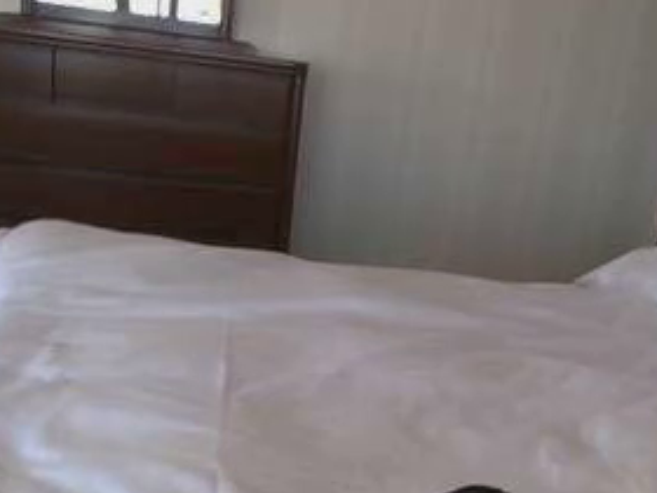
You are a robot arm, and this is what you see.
* **nearest to cam (the spot at (x=512, y=78)|the spot at (x=454, y=329)):** The spot at (x=454, y=329)
* **the spot at (x=285, y=71) range from camera:** 2.96 metres
* **the spot at (x=407, y=318) camera depth:** 1.28 metres
* **the spot at (x=193, y=142) z distance from camera:** 2.98 metres
